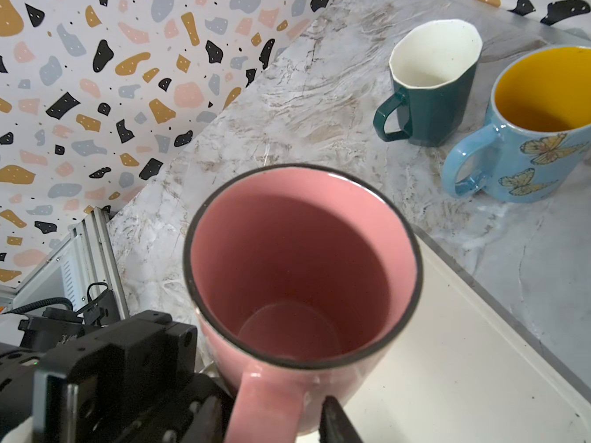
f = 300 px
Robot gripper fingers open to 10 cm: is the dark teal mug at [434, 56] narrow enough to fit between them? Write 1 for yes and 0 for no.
1

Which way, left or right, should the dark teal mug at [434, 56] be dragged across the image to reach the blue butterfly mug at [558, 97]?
right

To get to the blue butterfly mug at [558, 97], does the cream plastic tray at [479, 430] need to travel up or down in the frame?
up

